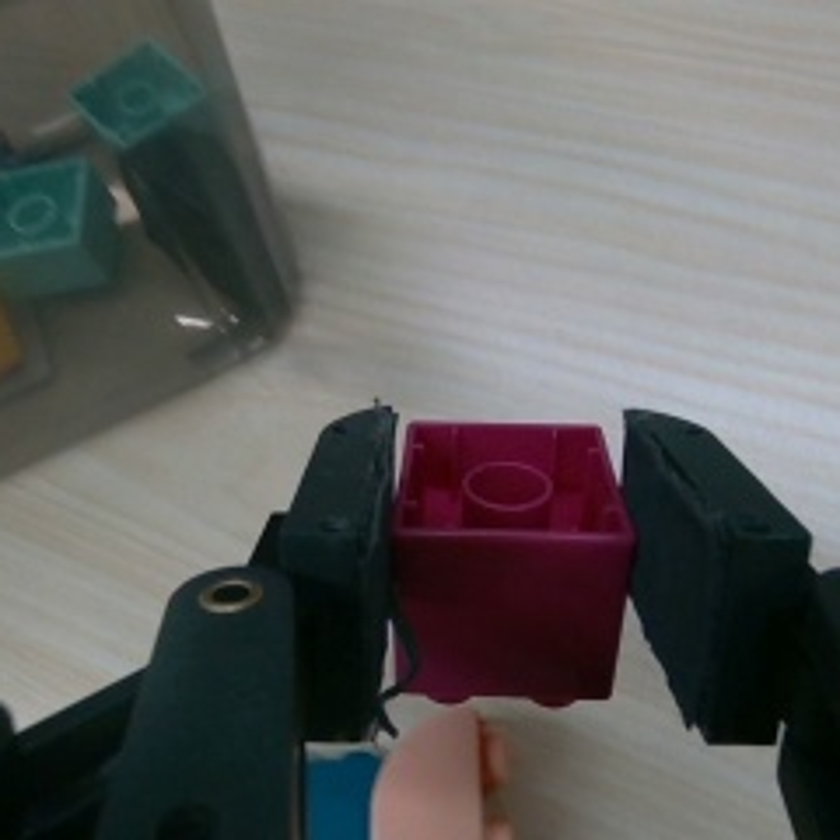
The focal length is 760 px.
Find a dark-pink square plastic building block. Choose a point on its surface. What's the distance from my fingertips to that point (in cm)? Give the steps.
Where the fingertips would meet: at (503, 464), depth ≈ 11.2 cm
Dark-pink square plastic building block: at (509, 558), depth ≈ 9.2 cm
Ahead = object depth − fingertip depth = 9.2 − 11.2 = -2.0 cm
Right of the fingertips ≈ -0.1 cm
Down from the fingertips ≈ 1.0 cm
Straight-line distance = √(ahead² + right² + down²) = √((-2.0)² + (-0.1)² + 1.0²) = 2.2 cm
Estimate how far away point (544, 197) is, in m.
0.227
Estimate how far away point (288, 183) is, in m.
0.242
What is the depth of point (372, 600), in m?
0.078
